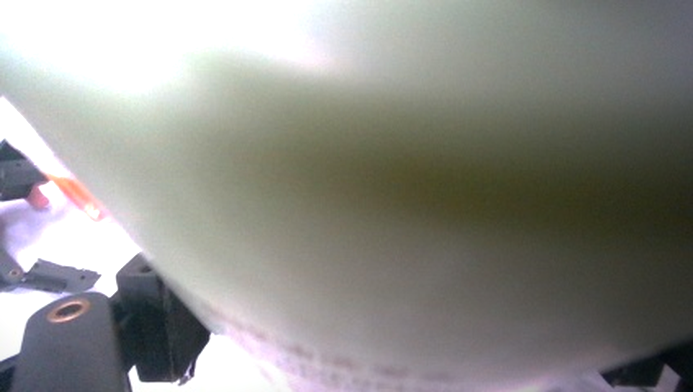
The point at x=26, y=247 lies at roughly 28.8 centimetres from the camera.
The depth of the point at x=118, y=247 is 29.4 centimetres.
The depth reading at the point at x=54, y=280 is 24.0 centimetres.
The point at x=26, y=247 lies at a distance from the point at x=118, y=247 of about 7.1 centimetres.
